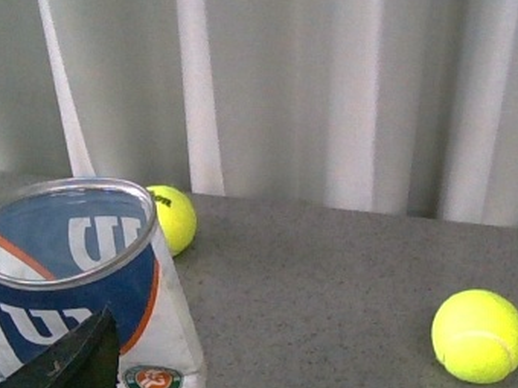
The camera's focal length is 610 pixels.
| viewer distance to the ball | 424 mm. |
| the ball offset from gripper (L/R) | Right: 109 mm. |
